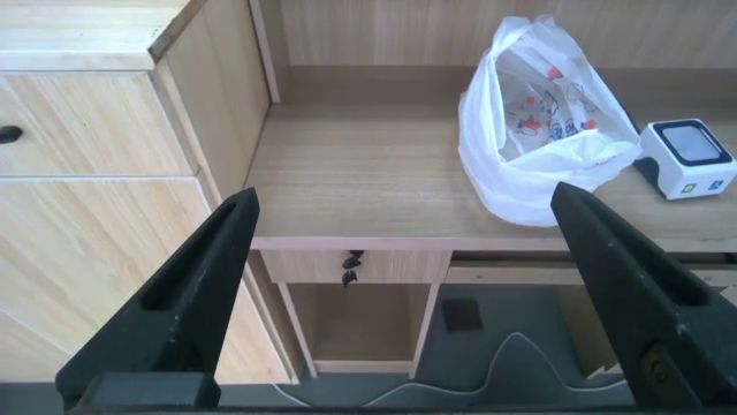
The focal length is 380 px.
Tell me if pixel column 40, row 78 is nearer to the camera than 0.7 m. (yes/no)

Yes

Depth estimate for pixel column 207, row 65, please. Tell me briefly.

About 0.40 m from the camera.

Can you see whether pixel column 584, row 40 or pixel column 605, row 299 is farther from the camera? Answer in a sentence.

Pixel column 584, row 40 sits farther back.

